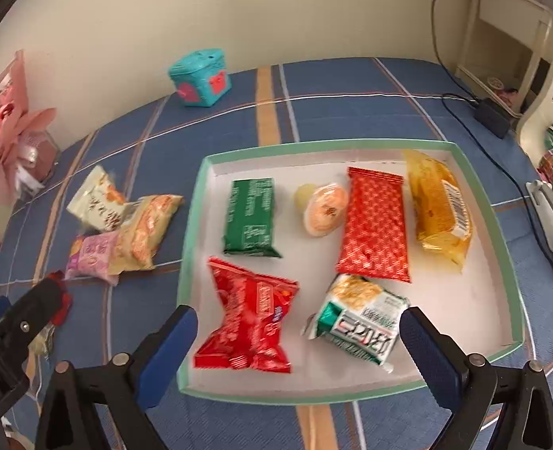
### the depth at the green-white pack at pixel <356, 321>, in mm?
Approximately 152 mm.

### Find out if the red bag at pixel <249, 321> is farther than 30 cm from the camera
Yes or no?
No.

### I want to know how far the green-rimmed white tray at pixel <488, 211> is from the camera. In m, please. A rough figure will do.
Approximately 0.18 m.

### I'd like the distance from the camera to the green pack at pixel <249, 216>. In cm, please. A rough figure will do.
Approximately 21 cm.

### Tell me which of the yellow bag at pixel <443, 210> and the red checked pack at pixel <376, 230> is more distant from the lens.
The red checked pack.

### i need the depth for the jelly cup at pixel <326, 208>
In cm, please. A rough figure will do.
Approximately 20 cm.

